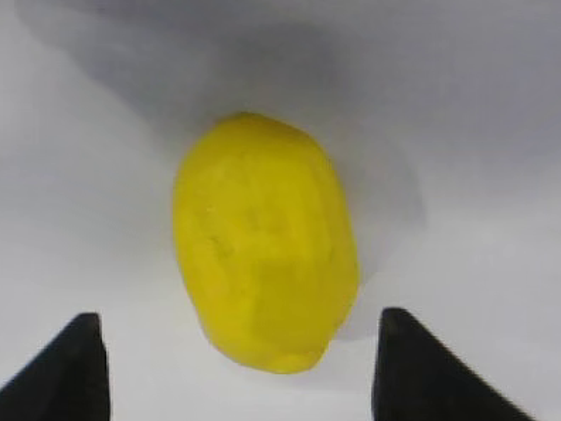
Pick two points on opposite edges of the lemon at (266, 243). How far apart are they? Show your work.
True size ≈ 4.5 cm
Opposite edges: (179, 263), (350, 224)
Apparent size = √((350 - 179)² + (263 - 224)²) = 175 px
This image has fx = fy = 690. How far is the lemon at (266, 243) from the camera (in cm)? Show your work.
Distance = focal length · true size / apparent size = 690 · 4.5 / 175 = 17.7 cm
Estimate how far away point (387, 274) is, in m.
0.215
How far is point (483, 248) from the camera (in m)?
0.216
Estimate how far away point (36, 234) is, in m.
0.208
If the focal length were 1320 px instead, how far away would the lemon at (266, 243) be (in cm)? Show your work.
Distance = focal length · true size / apparent size = 1320 · 4.5 / 175 = 33.9 cm
